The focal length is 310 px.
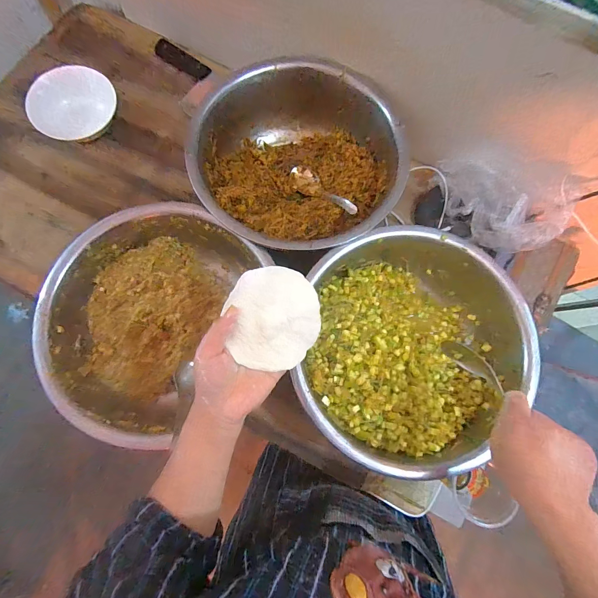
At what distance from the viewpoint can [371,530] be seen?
0.341m

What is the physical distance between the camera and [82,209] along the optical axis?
23.24 inches

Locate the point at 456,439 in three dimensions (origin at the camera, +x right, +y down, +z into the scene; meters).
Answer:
(0.226, 0.203, 0.447)

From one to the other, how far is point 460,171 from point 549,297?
0.937 ft

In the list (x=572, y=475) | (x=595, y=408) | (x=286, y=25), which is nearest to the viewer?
(x=572, y=475)

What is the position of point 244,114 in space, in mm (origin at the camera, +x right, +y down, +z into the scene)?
(-95, -322, 559)

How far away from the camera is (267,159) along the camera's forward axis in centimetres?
61.2

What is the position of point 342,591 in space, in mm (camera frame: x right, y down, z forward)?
(32, 219, 228)

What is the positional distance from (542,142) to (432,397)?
16.76 inches

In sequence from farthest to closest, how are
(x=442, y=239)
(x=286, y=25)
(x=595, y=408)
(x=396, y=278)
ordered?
(x=286, y=25) > (x=595, y=408) > (x=396, y=278) > (x=442, y=239)

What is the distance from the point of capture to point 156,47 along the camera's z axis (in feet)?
2.203

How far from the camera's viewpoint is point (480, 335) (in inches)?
20.47

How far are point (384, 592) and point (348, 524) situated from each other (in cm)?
11.0

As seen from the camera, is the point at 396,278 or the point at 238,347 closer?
the point at 238,347

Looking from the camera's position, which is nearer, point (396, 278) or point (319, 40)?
point (396, 278)

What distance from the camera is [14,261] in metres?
0.547

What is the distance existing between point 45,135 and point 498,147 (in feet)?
2.586

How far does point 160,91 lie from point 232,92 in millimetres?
270

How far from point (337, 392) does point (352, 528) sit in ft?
0.517

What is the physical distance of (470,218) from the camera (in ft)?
1.877

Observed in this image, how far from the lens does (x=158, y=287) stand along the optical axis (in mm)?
499

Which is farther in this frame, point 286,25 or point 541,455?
point 286,25

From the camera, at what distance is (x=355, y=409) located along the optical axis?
0.428 metres
